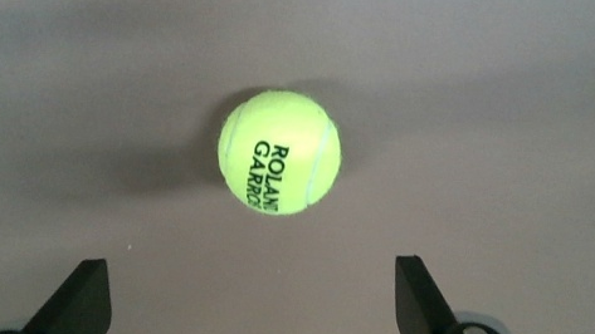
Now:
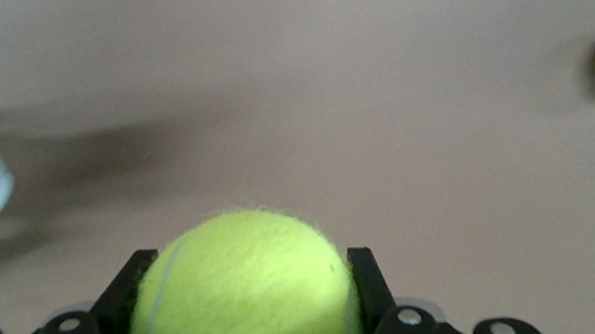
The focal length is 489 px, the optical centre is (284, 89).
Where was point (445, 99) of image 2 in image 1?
[499, 203]
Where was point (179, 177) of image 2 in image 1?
[166, 276]
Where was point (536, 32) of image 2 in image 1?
out of view
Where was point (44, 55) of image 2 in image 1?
[16, 118]
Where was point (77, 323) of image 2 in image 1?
on the gripper
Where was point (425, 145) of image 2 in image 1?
[471, 256]
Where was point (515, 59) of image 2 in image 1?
[586, 160]
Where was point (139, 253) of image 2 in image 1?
on the gripper
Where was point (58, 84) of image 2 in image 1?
[29, 153]
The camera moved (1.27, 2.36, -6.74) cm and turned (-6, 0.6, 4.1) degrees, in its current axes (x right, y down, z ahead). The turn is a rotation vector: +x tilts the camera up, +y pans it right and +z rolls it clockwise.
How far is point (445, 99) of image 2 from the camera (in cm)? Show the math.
Same point in image 1: (499, 203)
Lens distortion: small
Without the rotation = (499, 203) rotated by (6, -0.6, -4.1) degrees = (495, 135)
Parallax in x = 495 - 445 = 50 px
Pixels from centre = 495 - 284 = 211 px
Depth = (focal length * move right - pixels from centre * move ahead) / parallax = (489 * 1.27 - 211 * (-6.74)) / 50 = (621.03 - (-1422.14)) / 50 = 2043.17 / 50 = 40.9 cm
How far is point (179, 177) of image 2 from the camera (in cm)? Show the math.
Same point in image 1: (166, 276)
Lens distortion: small
Without the rotation = (166, 276) rotated by (6, -0.6, -4.1) degrees = (176, 228)
Parallax in y = 228 - 177 = 51 px
Pixels from centre = 228 - 89 = 139 px
Depth = (focal length * move down - pixels from centre * move ahead) / parallax = (489 * 2.36 - 139 * (-6.74)) / 51 = (1154.04 - (-936.86)) / 51 = 2090.9 / 51 = 41.0 cm
